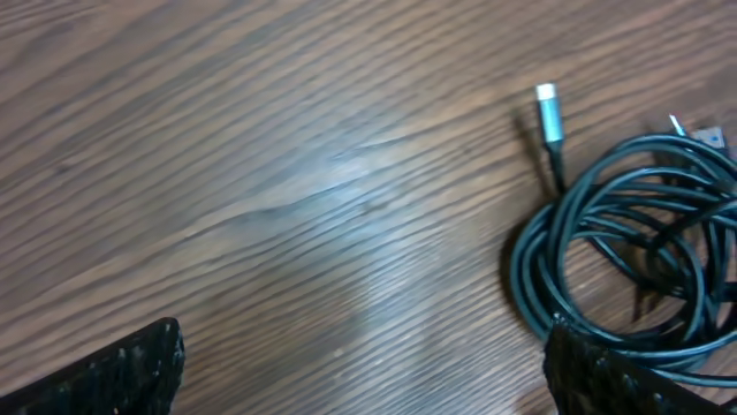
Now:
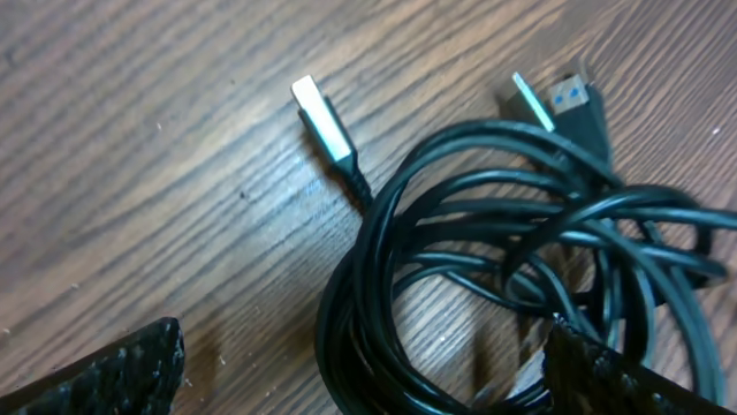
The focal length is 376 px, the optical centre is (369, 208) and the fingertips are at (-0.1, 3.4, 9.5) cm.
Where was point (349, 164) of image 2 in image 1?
[555, 146]
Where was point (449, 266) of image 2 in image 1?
[603, 233]
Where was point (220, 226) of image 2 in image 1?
[448, 167]
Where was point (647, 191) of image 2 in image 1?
out of view
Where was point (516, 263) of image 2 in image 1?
[665, 239]
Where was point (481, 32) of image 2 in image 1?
[645, 82]
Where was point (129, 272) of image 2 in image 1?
[385, 181]
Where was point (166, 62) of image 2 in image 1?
[431, 49]
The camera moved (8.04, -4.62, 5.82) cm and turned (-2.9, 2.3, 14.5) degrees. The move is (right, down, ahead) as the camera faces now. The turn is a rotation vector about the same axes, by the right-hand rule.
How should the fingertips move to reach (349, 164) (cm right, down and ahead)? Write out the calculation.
Same point in image 1: (555, 146)
Lens distortion: small
Corrected for the turn = (555, 146) rotated by (2.9, -2.3, -14.5) degrees = (515, 85)
Shift in x = 515 - 349 = 166 px
Pixels from centre = 515 - 369 = 146 px
Depth = (focal length * move right - pixels from centre * move ahead) / shift = (376 * 8.04 - 146 * 5.82) / 166 = (3023.04 - 849.72) / 166 = 2173.32 / 166 = 13.1 cm
Right of the camera = (x - centre x) * depth / focal length = (349 - 369) * 13.1 / 376 = -0.7 cm
Down from the camera = (y - centre y) * depth / focal length = (164 - 208) * 13.1 / 376 = -1.5 cm
Offset = (right, down, depth) - fingertips = (-0.7, -1.5, 13.1) - (-0.1, 3.4, 9.5) = (-0.6, -4.9, 3.6) cm
Between the fingers? no
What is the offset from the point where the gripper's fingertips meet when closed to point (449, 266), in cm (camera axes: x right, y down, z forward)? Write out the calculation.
Same point in image 1: (603, 233)
Lens distortion: small
Corrected for the turn = (603, 233) rotated by (2.9, -2.3, -14.5) degrees = (580, 158)
Shift in x = 580 - 449 = 131 px
Pixels from centre = 580 - 369 = 211 px
Depth = (focal length * move right - pixels from centre * move ahead) / shift = (376 * 8.04 - 211 * 5.82) / 131 = (3023.04 - 1228.02) / 131 = 1795.02 / 131 = 13.7 cm
Right of the camera = (x - centre x) * depth / focal length = (449 - 369) * 13.7 / 376 = 2.9 cm
Down from the camera = (y - centre y) * depth / focal length = (266 - 208) * 13.7 / 376 = 2.1 cm
Offset = (right, down, depth) - fingertips = (2.9, 2.1, 13.7) - (-0.1, 3.4, 9.5) = (3.0, -1.3, 4.2) cm
Between the fingers? no
